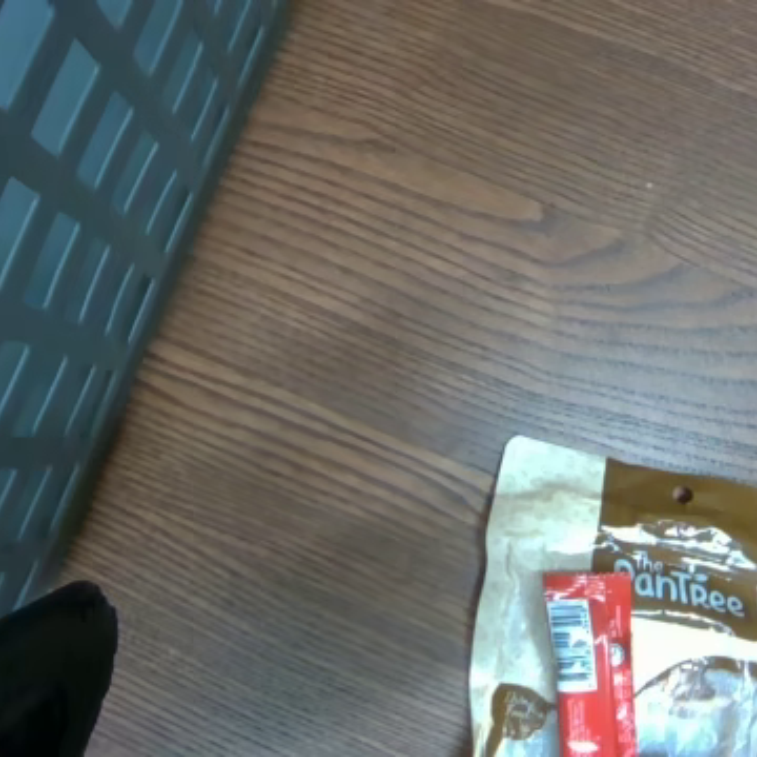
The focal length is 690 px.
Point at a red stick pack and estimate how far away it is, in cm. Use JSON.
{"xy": [585, 596], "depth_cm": 26.1}
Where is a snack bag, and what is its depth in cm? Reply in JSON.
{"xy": [737, 556], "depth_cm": 27.7}
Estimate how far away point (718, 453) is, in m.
0.300
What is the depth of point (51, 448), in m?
0.233
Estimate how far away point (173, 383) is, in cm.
29.5
